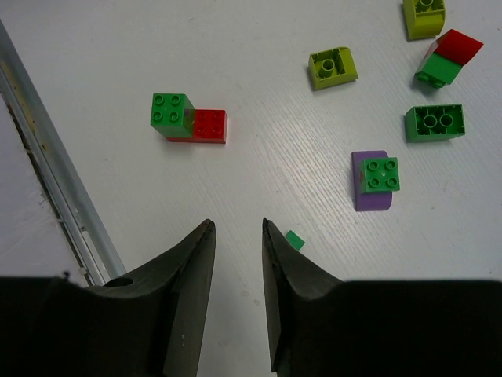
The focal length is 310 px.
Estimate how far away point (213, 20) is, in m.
0.36
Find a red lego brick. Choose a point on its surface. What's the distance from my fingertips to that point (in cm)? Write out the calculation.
Where the fingertips would meet: at (238, 227), depth: about 14.9 cm
Red lego brick: at (453, 46), depth: about 28.5 cm
Forward = object depth - fingertip depth = 28.5 - 14.9 = 13.6 cm
Right of the fingertips: about 19.6 cm
Down from the fingertips: about -15.4 cm
Straight-line distance = sqrt(forward^2 + right^2 + down^2) = sqrt(13.6^2 + 19.6^2 + (-15.4)^2) = 28.4 cm
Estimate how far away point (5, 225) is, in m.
0.34
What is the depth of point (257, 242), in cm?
32.4
